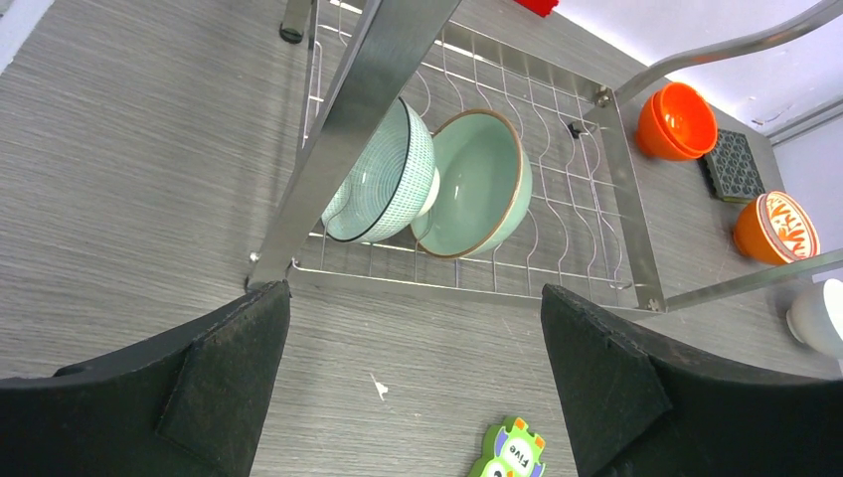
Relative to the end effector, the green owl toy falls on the right.
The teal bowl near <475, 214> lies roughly 191 millimetres from the fingertips.
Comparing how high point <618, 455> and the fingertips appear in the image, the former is lower.
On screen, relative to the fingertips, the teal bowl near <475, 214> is higher.
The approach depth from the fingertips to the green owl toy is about 17 millimetres.
